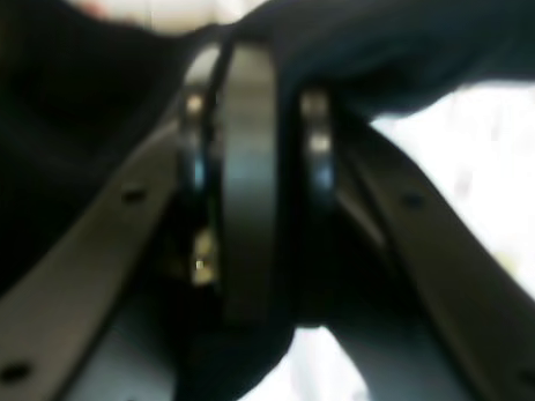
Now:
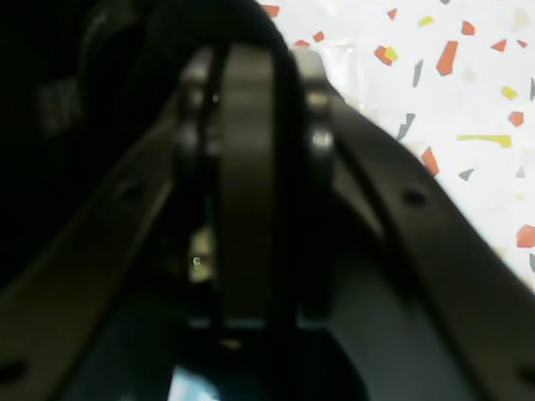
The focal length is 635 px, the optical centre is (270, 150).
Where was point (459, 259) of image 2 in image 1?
on the gripper
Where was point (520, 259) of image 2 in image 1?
out of view
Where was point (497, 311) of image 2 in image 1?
on the gripper
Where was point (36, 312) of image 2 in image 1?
on the gripper
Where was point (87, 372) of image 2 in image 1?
on the gripper
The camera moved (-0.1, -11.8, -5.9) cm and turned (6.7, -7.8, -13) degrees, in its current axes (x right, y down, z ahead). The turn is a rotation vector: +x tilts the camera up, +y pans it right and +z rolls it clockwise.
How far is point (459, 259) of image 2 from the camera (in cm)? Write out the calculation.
Match in image 1: it moves with the camera, so can't triangulate
Depth ≈ 7.3 cm
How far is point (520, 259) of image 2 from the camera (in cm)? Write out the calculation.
Match in image 1: out of view, so can't triangulate
Depth ≈ 32.5 cm
